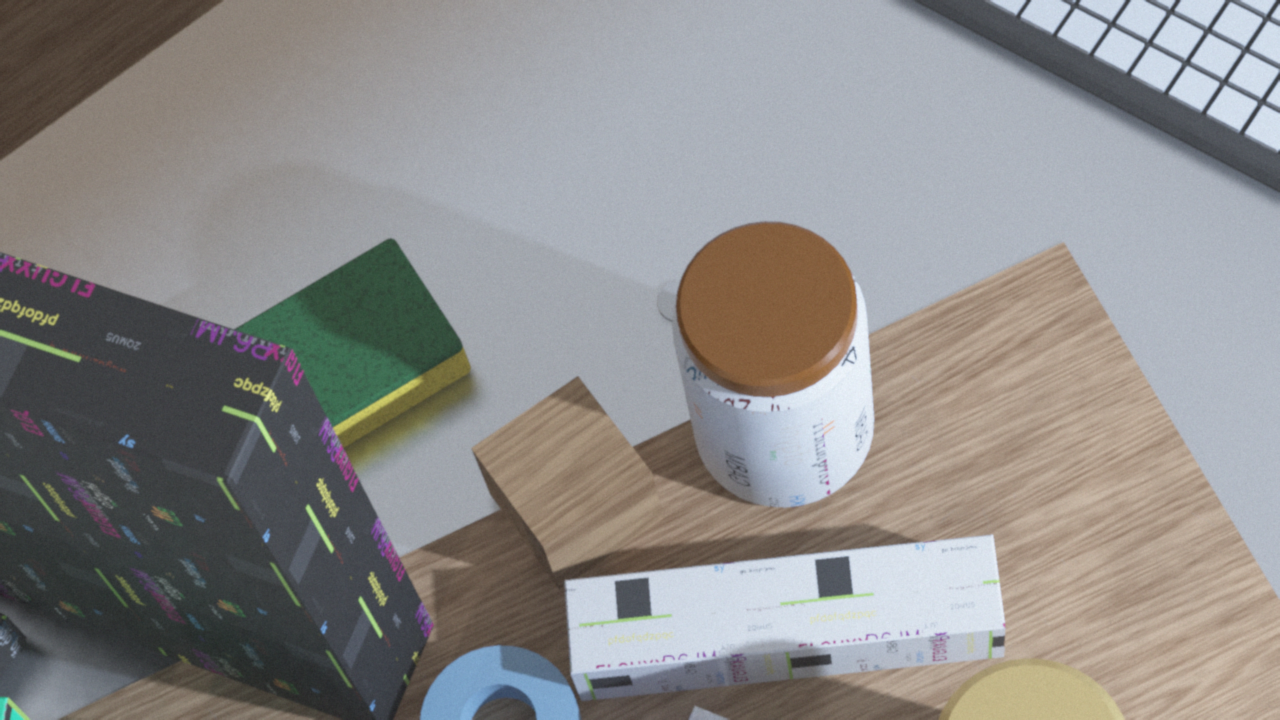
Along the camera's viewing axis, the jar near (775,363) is 1.14 meters out.
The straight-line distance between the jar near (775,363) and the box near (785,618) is 0.12 meters.
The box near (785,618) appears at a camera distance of 1.20 meters.
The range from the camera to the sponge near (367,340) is 1.28 meters.
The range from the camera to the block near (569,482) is 1.22 meters.
